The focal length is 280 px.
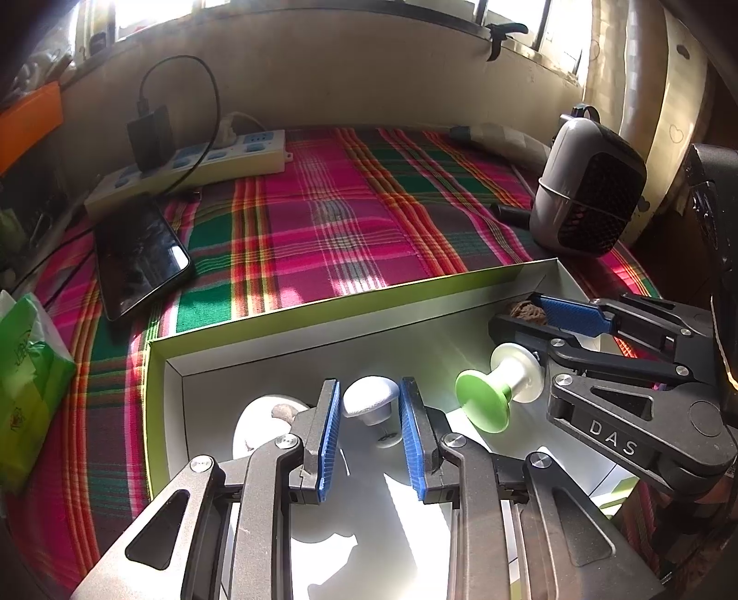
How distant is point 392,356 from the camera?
0.145 meters

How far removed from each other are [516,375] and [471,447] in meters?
0.054

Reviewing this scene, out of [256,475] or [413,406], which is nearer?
[256,475]

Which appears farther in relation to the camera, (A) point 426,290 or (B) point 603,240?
(B) point 603,240

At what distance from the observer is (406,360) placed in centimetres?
14.5

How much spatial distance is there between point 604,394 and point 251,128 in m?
0.413

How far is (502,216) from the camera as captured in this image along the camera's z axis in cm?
24.3

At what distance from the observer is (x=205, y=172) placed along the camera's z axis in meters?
0.223

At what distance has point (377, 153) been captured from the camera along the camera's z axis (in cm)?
30.3

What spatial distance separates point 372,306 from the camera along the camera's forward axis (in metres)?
0.132

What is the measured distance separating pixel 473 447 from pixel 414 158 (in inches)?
12.97

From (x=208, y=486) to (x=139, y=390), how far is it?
0.102 metres

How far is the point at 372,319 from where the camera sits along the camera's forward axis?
141 millimetres

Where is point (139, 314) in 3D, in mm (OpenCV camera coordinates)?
(-148, 0, 140)

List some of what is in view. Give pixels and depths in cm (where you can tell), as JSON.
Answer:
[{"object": "open shallow box", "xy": [323, 309], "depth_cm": 12.2}, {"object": "green tissue pack", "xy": [27, 392]}, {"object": "white power strip", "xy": [238, 164], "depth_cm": 22.9}, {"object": "white mushroom-shaped knob", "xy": [371, 399], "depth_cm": 10.8}, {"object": "cloth", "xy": [346, 207], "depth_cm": 22.0}, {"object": "dark phone", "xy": [138, 258], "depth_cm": 15.7}]

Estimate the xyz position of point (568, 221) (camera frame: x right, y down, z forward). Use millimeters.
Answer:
(168, -78, 188)

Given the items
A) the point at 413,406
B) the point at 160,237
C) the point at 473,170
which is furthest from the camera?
the point at 473,170

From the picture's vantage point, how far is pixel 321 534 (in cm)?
9.1
